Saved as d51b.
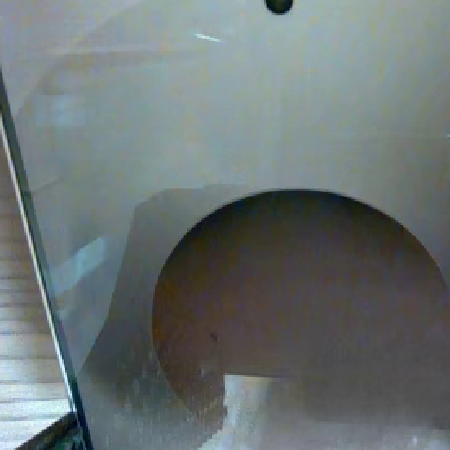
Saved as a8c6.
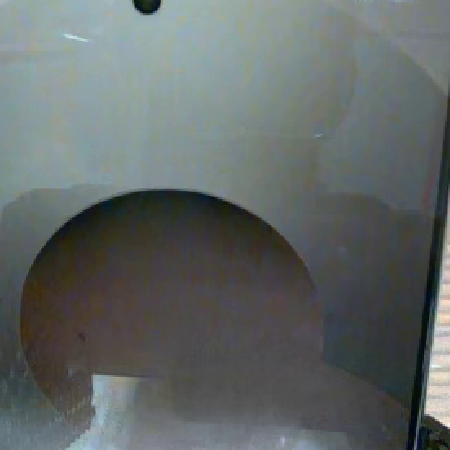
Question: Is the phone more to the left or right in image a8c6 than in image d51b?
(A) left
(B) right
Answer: (A)

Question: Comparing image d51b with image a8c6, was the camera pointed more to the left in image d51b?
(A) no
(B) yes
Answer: (B)

